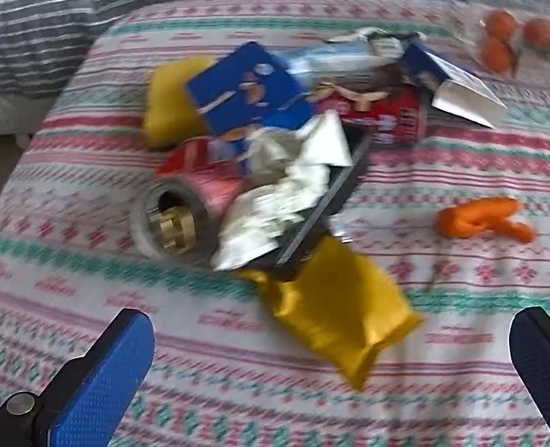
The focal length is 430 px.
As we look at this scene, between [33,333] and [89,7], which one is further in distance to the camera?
[89,7]

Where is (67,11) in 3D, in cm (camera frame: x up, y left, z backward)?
(31.0, 32.9, -54.2)

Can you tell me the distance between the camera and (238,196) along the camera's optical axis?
0.739ft

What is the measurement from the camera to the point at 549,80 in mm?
336

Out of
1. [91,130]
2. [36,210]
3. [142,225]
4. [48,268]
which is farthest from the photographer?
[91,130]

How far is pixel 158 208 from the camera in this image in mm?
216

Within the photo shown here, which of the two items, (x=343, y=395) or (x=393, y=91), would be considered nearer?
(x=343, y=395)

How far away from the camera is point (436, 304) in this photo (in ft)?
0.81

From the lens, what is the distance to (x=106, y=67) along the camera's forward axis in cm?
44.4

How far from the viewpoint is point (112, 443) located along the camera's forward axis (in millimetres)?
227

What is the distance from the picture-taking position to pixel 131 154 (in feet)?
1.18

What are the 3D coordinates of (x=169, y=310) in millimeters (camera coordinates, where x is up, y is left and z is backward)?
(-58, 71, -275)

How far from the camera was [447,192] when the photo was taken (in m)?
0.29

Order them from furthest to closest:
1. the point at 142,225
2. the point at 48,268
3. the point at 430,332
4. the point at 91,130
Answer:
the point at 91,130 > the point at 48,268 > the point at 430,332 > the point at 142,225

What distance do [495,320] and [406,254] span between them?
0.239 ft

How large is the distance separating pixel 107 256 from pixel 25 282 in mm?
79

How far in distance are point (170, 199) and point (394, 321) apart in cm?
13.6

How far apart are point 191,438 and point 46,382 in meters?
0.11

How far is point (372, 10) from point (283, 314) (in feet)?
1.16

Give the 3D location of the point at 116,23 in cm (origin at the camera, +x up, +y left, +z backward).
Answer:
(25.5, 21.7, -49.5)

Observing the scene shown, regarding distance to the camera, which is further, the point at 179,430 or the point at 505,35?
the point at 505,35

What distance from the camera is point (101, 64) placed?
45.3 cm

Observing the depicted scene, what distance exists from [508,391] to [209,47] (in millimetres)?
421
